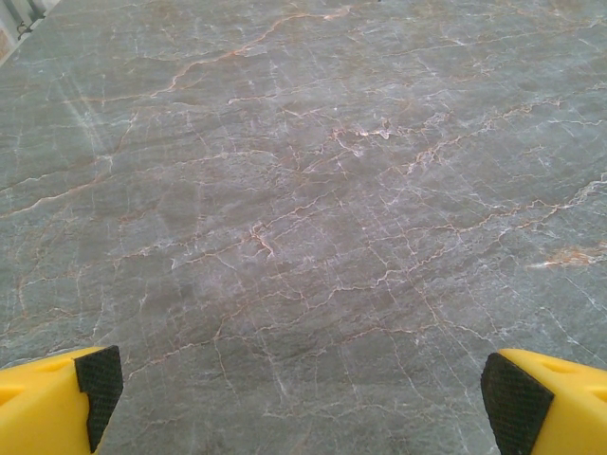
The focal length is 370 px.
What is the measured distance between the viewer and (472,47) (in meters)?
0.301

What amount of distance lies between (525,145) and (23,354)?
0.955 ft

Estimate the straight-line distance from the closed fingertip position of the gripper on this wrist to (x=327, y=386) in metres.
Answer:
0.065

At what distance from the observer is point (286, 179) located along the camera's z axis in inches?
8.58

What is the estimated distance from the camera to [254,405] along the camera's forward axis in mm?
146

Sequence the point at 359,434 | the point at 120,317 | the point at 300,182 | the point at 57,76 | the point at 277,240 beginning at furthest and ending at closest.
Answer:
the point at 57,76 > the point at 300,182 > the point at 277,240 > the point at 120,317 > the point at 359,434

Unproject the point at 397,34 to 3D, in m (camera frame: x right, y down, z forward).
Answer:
(0.084, -0.165, 0.316)

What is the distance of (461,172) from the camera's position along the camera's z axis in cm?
21.8

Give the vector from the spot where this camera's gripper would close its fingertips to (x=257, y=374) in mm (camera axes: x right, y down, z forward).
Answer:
(-18, 26, 60)

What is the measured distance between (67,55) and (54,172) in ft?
0.473

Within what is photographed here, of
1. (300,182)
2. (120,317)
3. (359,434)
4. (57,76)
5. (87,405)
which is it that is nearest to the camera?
(87,405)

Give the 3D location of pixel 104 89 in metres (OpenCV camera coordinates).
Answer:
(-0.146, -0.104, 0.278)

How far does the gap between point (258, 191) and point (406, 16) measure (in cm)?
24.3

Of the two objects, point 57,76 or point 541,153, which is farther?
point 57,76

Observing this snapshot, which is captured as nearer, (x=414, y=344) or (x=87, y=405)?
(x=87, y=405)

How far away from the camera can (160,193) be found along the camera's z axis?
214mm

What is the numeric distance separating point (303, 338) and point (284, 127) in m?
0.142

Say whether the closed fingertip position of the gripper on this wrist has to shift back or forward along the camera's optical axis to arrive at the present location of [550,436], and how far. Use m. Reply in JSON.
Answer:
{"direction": "back", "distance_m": 0.023}

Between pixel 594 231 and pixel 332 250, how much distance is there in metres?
0.137

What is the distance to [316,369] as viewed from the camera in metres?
0.154

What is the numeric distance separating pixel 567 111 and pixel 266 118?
0.204 metres

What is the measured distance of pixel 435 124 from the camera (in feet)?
0.802

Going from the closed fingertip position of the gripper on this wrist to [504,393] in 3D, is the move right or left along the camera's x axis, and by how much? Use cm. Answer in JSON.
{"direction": "right", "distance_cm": 4.6}

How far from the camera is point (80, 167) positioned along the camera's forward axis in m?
0.229

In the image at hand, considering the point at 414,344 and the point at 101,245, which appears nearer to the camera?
the point at 414,344

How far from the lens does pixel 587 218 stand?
19.7cm

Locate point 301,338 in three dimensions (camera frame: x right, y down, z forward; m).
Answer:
(0.001, 0.048, 0.162)
